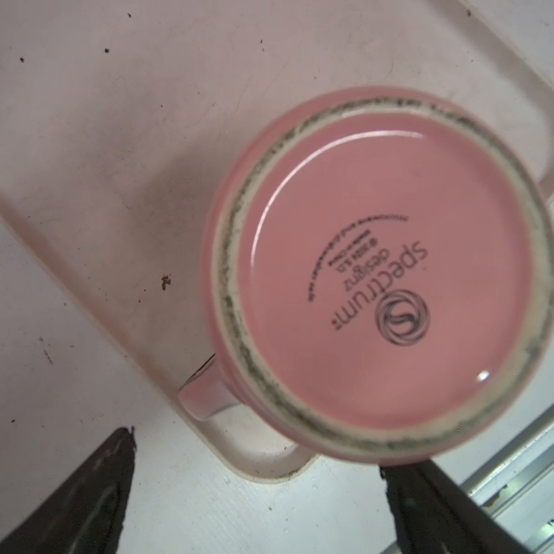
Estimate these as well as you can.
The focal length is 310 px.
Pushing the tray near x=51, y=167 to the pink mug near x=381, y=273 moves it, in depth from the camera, closer
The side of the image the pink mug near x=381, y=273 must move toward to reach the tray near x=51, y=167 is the left.
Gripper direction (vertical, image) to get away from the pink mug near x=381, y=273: down.
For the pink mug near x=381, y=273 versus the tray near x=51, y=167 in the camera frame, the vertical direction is down.
